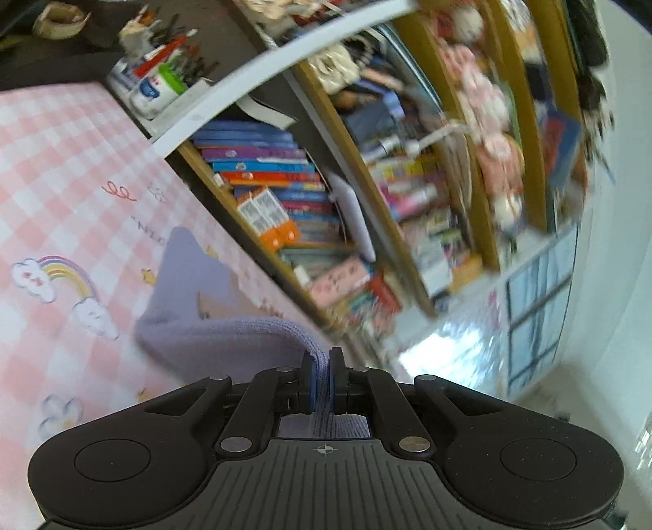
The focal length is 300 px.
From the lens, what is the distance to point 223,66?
58.5 centimetres

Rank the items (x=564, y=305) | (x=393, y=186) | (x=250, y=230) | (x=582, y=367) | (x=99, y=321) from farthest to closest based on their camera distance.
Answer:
(x=582, y=367), (x=564, y=305), (x=393, y=186), (x=250, y=230), (x=99, y=321)

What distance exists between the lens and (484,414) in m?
0.067

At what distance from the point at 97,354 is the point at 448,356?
6.351 feet

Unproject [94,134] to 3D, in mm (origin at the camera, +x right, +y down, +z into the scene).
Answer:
(-314, -199, 288)

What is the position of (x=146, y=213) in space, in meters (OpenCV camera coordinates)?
(-0.235, -0.088, 0.341)

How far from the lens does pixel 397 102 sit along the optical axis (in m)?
0.604

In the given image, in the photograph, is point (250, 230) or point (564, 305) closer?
point (250, 230)

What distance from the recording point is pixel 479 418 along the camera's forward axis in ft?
0.215

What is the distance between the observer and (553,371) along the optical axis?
2880mm

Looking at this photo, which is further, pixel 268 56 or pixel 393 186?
pixel 393 186

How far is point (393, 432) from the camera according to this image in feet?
0.207

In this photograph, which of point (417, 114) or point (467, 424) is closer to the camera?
point (467, 424)

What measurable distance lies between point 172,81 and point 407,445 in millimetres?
671

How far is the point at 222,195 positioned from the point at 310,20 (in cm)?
43.2

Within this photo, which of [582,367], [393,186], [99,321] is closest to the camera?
[99,321]

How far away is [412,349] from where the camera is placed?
1050 millimetres

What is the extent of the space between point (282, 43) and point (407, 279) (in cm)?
78.6

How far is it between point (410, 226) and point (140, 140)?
73.0 centimetres

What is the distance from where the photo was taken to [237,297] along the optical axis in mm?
450

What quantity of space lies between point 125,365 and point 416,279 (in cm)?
84.4

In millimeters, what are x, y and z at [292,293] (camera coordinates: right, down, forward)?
(-90, 33, 811)

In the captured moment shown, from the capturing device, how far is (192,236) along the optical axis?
42.2 cm
